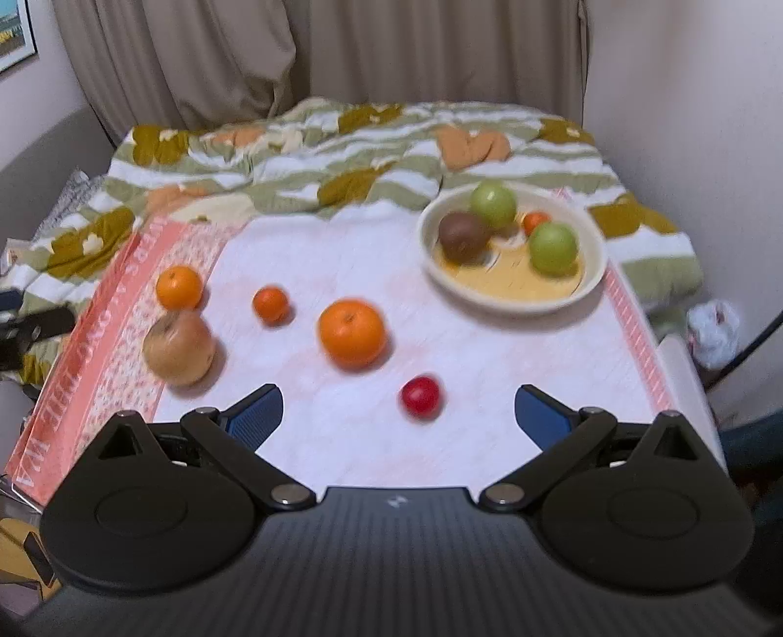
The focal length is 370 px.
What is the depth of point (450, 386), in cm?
29.0
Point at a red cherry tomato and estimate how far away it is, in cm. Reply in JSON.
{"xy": [420, 394], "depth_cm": 26.4}
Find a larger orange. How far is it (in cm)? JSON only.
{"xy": [352, 332], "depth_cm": 28.7}
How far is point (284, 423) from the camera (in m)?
0.279
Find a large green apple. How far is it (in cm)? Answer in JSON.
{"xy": [493, 202], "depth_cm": 37.6}
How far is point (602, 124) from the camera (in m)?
1.046
